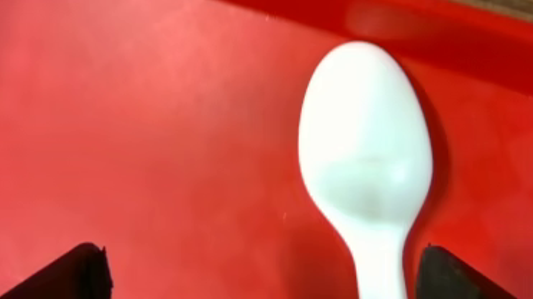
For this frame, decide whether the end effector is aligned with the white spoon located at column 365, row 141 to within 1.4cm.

No.

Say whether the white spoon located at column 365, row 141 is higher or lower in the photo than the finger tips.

Higher.

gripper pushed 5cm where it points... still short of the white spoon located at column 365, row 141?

No.

